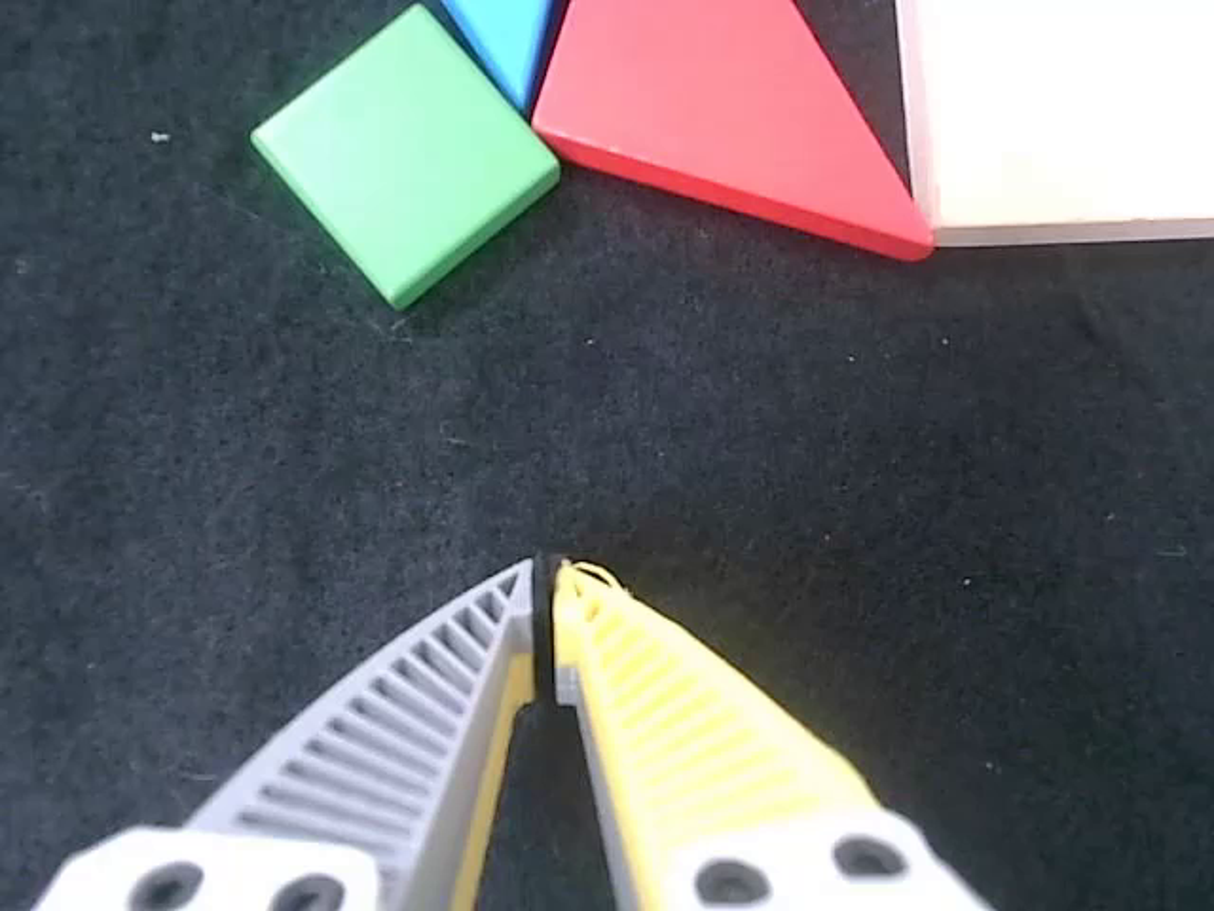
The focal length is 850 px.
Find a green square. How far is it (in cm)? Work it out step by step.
Location: (408, 152)
Endpoints: (334, 69), (482, 244)
Apparent size = sqrt((482 - 334)**2 + (244 - 69)**2) = 229 px
Real size ~ 3.5 cm
Distance from the camera = focal length * real size / apparent size = 850 * 3.5 / 229 = 13.0 cm
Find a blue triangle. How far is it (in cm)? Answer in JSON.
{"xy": [505, 35], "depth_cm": 13.4}
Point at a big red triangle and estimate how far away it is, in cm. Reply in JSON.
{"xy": [733, 103], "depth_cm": 13.4}
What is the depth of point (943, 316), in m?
0.14
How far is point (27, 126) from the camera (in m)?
0.14
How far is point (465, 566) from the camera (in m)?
0.13
